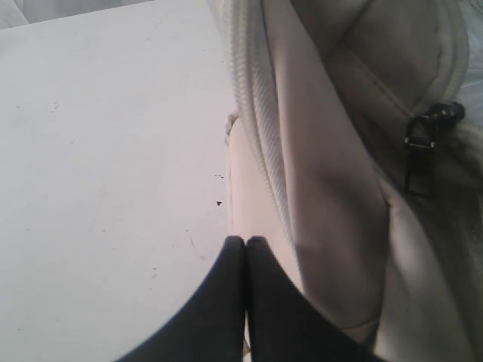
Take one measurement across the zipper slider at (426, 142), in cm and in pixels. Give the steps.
Physical span ~ 3.4 cm
Opposite edges: (407, 193), (442, 103)
Span in pixels = sqrt((442 - 407)**2 + (193 - 103)**2) = 97 px
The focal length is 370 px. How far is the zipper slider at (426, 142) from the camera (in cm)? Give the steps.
Distance from the camera = focal length * physical span / span in pixels = 370 * 3.4 / 97 = 13.0 cm
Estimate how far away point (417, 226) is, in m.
0.11
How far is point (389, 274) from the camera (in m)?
0.12
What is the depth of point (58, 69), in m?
0.54
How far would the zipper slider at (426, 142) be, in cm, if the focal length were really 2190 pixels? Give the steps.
Distance from the camera = focal length * physical span / span in pixels = 2190 * 3.4 / 97 = 76.8 cm
